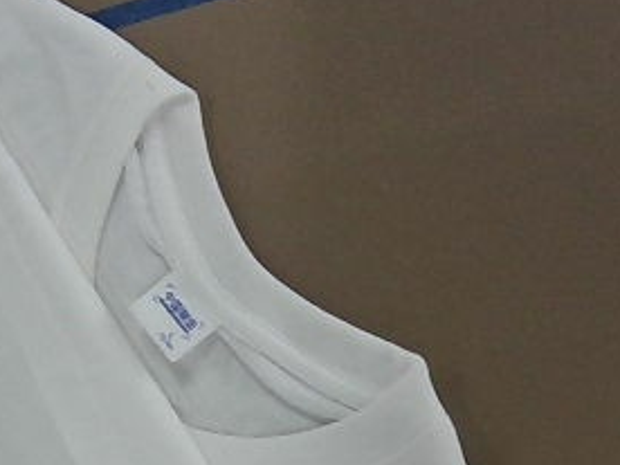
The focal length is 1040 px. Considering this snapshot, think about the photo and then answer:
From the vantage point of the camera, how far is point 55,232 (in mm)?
429

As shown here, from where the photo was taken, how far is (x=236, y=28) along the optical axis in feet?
1.38

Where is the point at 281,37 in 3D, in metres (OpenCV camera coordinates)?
(-0.011, -0.075, 0.413)

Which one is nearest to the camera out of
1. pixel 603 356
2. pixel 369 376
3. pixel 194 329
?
pixel 603 356

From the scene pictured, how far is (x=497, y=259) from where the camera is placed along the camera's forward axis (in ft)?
1.22

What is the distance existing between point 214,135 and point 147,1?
0.07 metres

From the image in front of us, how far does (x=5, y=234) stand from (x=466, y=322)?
195mm

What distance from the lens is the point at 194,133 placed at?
0.42 m

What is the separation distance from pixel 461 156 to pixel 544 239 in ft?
0.14

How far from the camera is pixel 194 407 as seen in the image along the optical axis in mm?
400

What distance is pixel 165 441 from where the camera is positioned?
0.40 metres

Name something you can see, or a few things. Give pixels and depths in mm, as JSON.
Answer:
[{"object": "collar", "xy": [230, 391], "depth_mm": 396}]

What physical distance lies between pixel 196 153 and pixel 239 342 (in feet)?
0.26

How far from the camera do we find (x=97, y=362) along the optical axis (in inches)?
16.09

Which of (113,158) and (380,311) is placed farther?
(113,158)

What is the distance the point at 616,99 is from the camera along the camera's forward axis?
367 mm

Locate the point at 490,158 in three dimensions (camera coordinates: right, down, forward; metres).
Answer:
(0.064, -0.026, 0.379)

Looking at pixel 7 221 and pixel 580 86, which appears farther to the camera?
pixel 7 221
